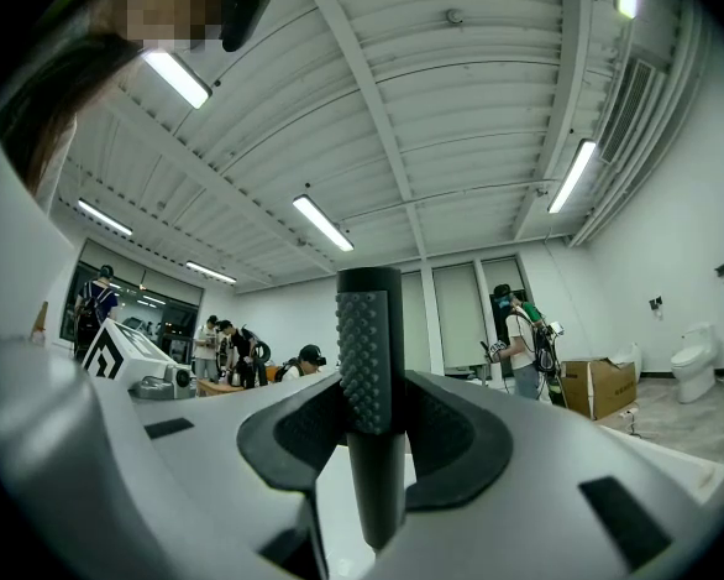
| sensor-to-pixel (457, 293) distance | 3.14m |
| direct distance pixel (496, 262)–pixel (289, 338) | 4.66m |
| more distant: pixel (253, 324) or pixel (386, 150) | pixel (253, 324) |
